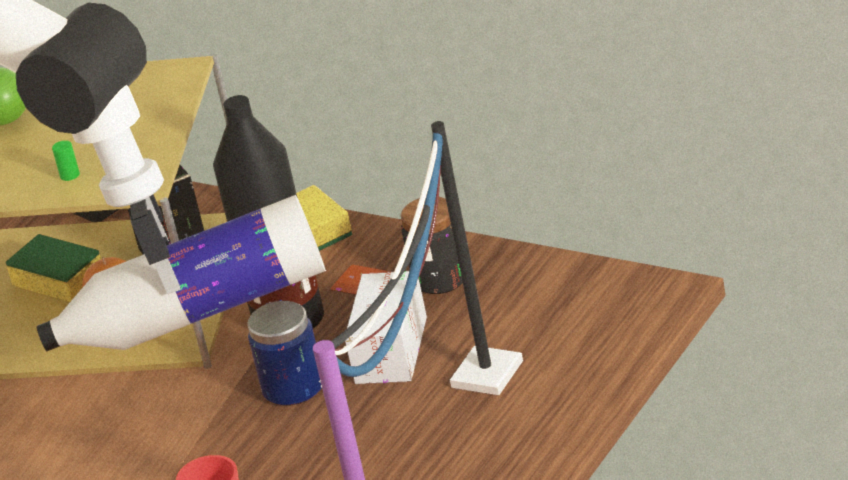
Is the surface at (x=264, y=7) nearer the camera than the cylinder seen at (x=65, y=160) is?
nope
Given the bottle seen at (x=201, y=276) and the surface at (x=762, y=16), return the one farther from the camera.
the surface at (x=762, y=16)
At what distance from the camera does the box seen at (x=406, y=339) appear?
349 cm
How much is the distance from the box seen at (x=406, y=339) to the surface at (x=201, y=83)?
43 cm
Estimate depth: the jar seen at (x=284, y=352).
345 cm
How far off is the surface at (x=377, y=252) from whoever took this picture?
373 cm
